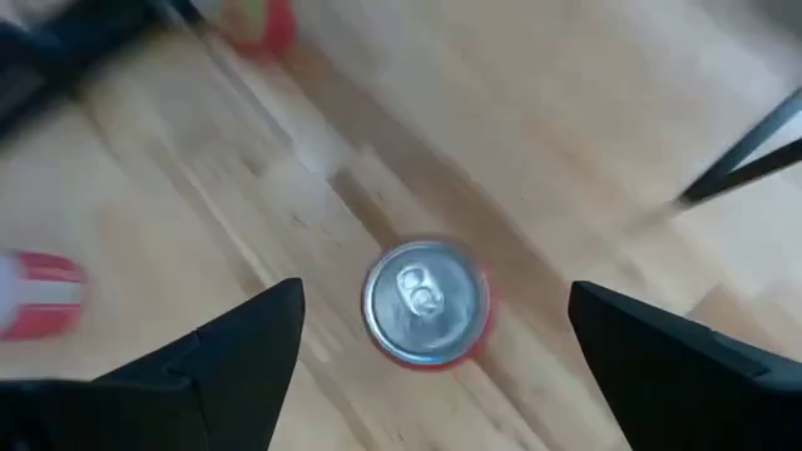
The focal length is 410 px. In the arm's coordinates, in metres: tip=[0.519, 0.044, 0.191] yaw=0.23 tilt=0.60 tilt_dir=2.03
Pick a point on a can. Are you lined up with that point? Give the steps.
Can: at (424, 290)
Spot straight below the gripper: (458, 304)
Gap right in the picture ≈ -0.015 m
Gap up in the picture ≈ 0.007 m
Picture right, in the arm's axes = (cos(yaw), sin(yaw)) = (cos(0.23), sin(0.23)) = (0.974, 0.228)
Picture up, in the arm's axes = (-sin(yaw), cos(yaw)) = (-0.228, 0.974)
Move = gap right × picture right + gap up × picture up = -0.015 × (0.974, 0.228) + 0.007 × (-0.228, 0.974) = (-0.016, 0.003) m
New position = tip + move = (0.519, 0.044) + (-0.016, 0.003) = (0.503, 0.047) m
Length of the move = √((-0.016)² + 0.003²) = 0.016 m
Lined up (within 0.02 m)? 0.016 < 0.02, so yes
